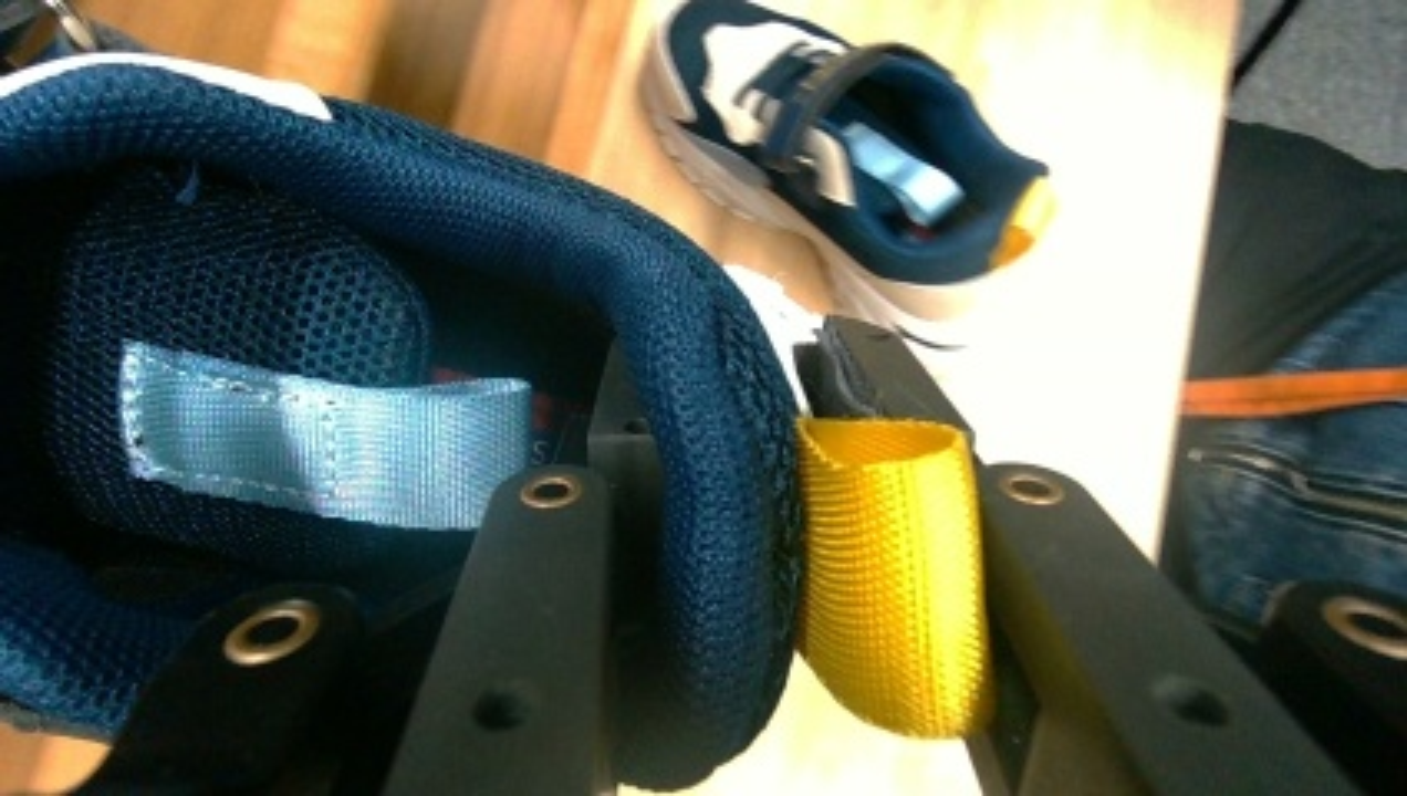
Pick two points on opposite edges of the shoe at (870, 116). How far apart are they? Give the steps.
Real size ≈ 9.2 cm
Edge pixels: (777, 224), (923, 56)
Size in pixels = sqrt((923 - 777)^2 + (224 - 56)^2) = 223 px
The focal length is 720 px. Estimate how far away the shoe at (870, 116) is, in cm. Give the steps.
Depth = focal length * real size / size in pixels = 720 * 9.2 / 223 = 29.7 cm
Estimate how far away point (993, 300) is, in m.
0.348
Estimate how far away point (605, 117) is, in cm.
37.6
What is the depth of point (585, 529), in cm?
7.1
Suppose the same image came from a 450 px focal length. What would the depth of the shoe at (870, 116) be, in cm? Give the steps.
Depth = focal length * real size / size in pixels = 450 * 9.2 / 223 = 18.6 cm
